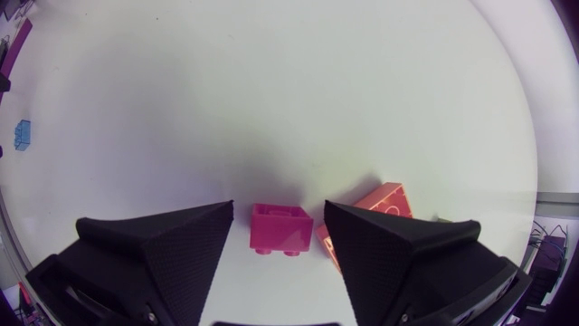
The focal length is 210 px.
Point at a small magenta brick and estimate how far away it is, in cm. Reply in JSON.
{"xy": [282, 223], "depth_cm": 10.0}
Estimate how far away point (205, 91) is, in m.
0.129
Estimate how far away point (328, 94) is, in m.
0.138
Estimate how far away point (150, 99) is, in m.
0.124
